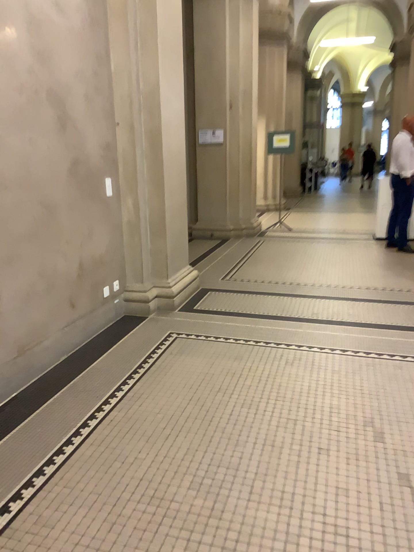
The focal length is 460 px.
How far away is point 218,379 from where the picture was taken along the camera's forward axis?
9.68ft

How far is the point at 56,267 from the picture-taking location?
3.19 meters

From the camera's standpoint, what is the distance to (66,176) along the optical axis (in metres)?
3.27

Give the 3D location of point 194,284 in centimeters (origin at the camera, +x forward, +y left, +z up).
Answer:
(489, 13, -16)

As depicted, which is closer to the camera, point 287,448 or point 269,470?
point 269,470

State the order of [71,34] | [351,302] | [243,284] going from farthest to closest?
1. [243,284]
2. [351,302]
3. [71,34]

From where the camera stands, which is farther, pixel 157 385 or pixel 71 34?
pixel 71 34

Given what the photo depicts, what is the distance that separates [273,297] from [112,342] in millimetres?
1708

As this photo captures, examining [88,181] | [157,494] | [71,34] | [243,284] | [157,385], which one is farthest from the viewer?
[243,284]

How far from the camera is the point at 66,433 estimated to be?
7.87 feet

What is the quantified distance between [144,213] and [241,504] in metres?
2.77

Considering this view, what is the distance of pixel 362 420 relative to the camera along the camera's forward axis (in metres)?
2.46

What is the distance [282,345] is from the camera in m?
3.46

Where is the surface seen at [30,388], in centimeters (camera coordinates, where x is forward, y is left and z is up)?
(290, 111, -74)

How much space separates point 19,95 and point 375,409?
2734 mm

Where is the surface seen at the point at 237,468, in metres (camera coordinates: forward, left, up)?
(2.11, -0.14, -0.91)

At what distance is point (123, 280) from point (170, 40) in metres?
2.21

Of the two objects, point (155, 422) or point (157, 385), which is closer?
point (155, 422)

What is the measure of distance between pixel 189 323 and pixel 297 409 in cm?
152

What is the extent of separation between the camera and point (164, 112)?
13.7 ft

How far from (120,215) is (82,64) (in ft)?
4.13

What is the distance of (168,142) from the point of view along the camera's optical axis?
4309 mm

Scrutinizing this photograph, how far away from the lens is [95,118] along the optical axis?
3615 mm
